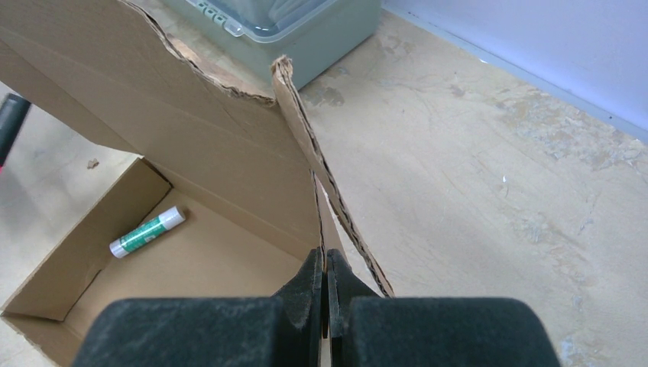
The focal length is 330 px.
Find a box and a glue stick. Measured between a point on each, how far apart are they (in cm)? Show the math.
Box: pixel (232, 164), depth ≈ 18.9 cm
Glue stick: pixel (124, 245), depth ≈ 35.5 cm
Gap in the image plane ≈ 18.2 cm
Depth gap = 35.5 - 18.9 = 16.6 cm
Total distance = √(gap in the image plane² + depth gap²) = √(18.2² + 16.6²) = 24.6 cm
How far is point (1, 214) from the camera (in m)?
0.42
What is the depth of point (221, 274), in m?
0.35
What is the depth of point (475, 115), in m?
0.41
